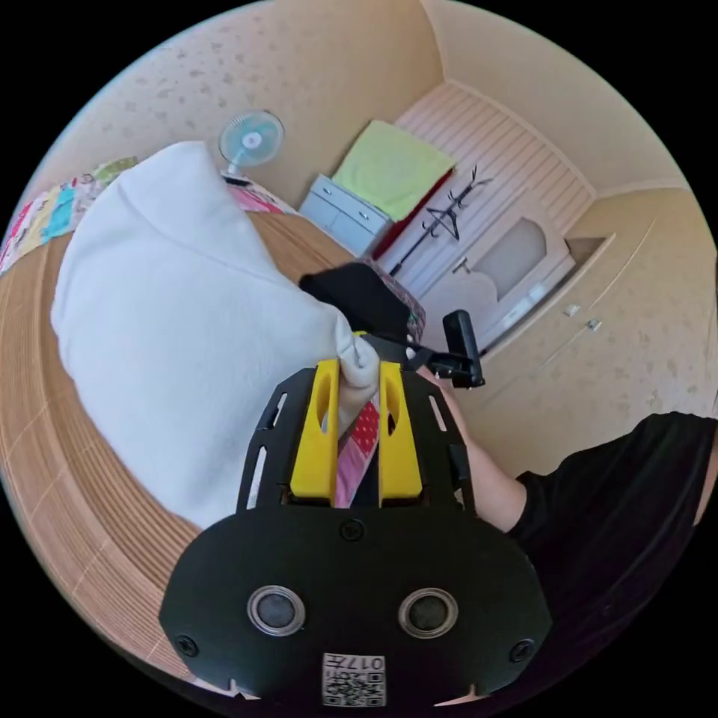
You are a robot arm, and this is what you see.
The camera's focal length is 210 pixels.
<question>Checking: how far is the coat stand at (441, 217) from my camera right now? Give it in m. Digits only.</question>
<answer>1.65</answer>
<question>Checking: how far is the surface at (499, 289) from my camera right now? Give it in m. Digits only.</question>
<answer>1.81</answer>
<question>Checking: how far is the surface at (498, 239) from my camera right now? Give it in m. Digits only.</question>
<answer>1.59</answer>
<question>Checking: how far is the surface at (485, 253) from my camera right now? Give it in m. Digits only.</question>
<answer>1.70</answer>
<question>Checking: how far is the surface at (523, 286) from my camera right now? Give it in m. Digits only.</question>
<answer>1.72</answer>
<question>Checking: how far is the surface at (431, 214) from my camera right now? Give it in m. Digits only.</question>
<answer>1.69</answer>
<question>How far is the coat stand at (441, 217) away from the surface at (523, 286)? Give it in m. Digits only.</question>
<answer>1.10</answer>
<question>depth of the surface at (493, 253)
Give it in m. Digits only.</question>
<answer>1.67</answer>
